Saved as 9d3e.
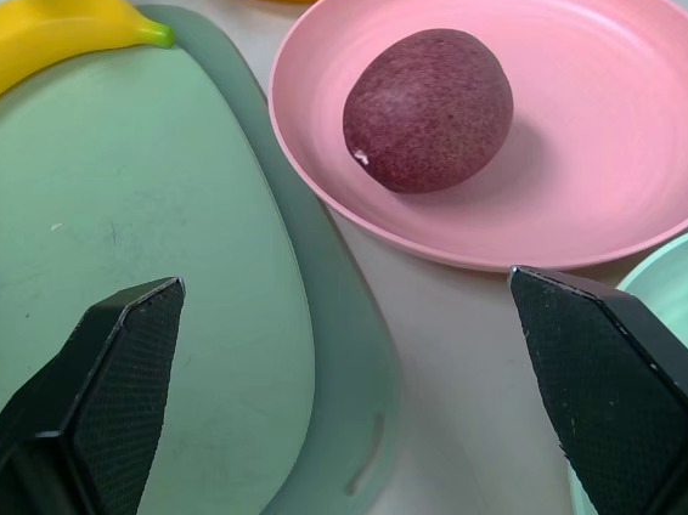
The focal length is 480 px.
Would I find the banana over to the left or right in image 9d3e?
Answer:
left
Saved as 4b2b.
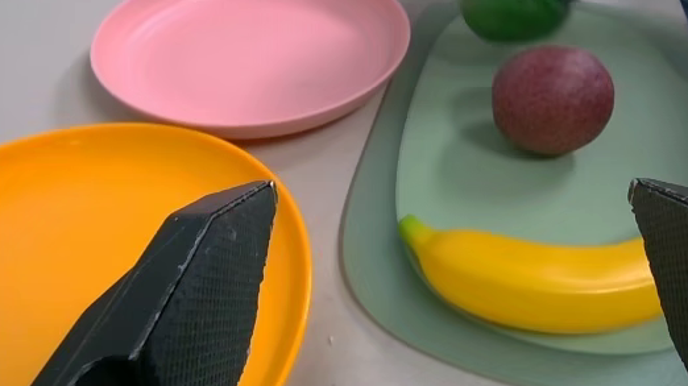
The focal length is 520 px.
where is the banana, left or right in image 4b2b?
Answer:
right
